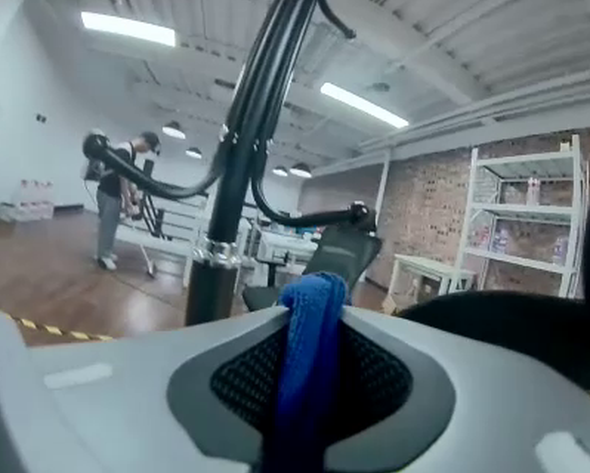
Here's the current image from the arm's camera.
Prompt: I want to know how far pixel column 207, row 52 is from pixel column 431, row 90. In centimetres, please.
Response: roughly 340.6cm

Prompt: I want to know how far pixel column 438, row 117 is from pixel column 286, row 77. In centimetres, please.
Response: roughly 321.9cm

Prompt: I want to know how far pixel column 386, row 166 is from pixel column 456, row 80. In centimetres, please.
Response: roughly 236.2cm

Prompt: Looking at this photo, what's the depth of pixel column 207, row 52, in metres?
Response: roughly 2.687m

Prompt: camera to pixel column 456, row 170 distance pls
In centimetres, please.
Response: roughly 259.3cm

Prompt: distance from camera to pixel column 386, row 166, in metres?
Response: roughly 4.010m

